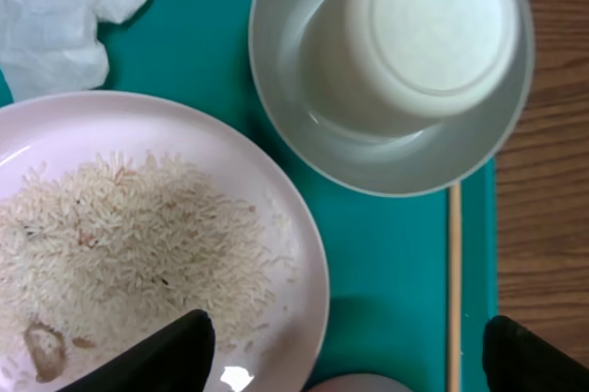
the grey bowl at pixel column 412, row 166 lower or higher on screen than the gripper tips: higher
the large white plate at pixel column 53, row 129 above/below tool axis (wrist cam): up 0.028 metres
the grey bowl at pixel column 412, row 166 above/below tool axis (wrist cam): up 0.010 metres
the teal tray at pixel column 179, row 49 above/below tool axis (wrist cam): up 0.058 metres
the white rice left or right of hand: left
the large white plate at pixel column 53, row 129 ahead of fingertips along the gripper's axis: 0.085 metres
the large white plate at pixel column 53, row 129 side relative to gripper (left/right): left
